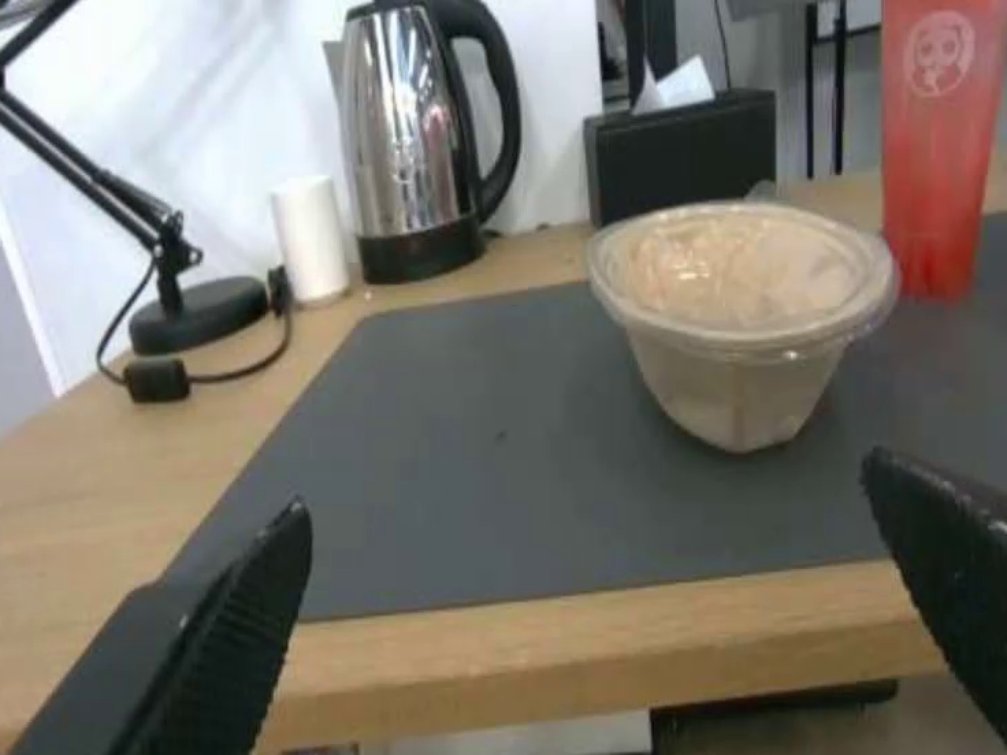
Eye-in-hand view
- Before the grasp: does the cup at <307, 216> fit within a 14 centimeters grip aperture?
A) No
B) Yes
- B
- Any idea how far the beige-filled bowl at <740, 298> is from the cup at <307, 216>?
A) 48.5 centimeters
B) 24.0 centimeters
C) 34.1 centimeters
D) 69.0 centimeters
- A
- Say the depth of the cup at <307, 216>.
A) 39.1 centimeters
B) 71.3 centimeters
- B
